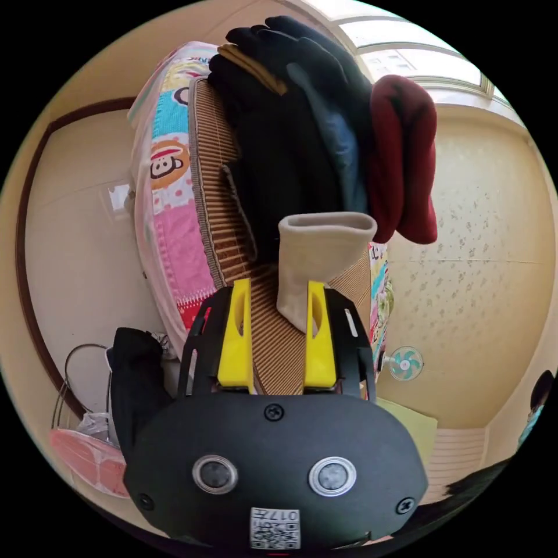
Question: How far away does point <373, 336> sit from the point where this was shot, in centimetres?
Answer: around 116.5 centimetres

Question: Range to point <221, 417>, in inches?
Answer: around 1.7 inches

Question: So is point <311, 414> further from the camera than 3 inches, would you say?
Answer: no

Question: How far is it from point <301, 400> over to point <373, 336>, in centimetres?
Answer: around 138.3 centimetres

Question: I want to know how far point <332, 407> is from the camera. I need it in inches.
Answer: around 1.8 inches

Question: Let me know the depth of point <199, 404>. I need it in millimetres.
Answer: around 45 millimetres

